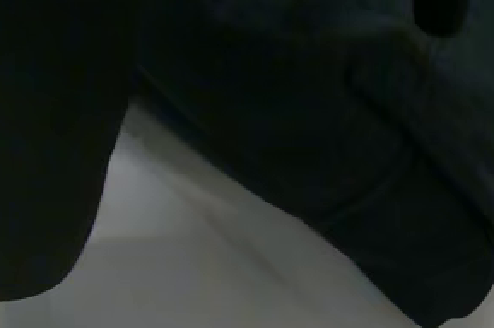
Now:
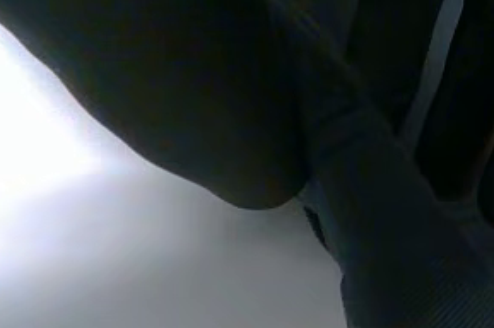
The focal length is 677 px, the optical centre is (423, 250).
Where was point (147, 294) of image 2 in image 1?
out of view
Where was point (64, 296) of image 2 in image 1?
out of view
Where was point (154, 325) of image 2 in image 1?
out of view
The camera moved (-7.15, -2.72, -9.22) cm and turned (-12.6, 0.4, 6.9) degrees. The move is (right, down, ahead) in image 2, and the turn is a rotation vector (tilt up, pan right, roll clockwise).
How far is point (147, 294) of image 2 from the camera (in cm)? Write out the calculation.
In image 1: out of view, so can't triangulate
Depth by eye ~ 15.6 cm
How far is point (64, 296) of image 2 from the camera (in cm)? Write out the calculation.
In image 1: out of view, so can't triangulate
Depth by eye ~ 14.6 cm
